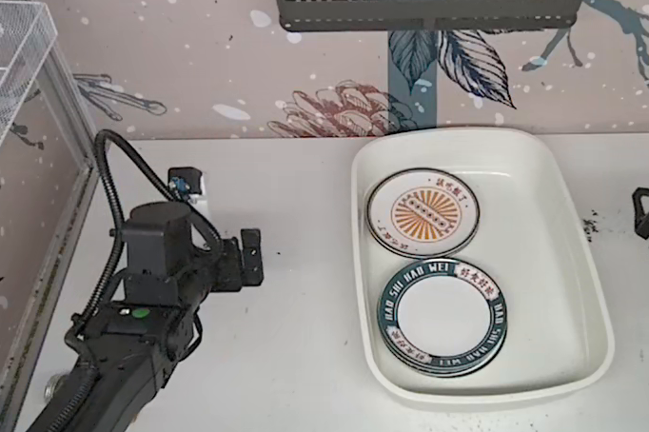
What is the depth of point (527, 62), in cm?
116.4
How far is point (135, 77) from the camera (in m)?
1.170
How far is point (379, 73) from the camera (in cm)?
116.8
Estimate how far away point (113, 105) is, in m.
1.215
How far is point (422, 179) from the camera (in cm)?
114.8
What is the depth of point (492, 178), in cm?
118.6
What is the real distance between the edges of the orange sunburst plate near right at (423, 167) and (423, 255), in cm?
15.9
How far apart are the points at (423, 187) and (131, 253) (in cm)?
58.2
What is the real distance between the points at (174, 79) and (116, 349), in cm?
69.6
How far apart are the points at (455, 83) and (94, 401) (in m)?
0.833
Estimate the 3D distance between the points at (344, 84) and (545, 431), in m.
0.644
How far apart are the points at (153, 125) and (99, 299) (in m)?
0.646
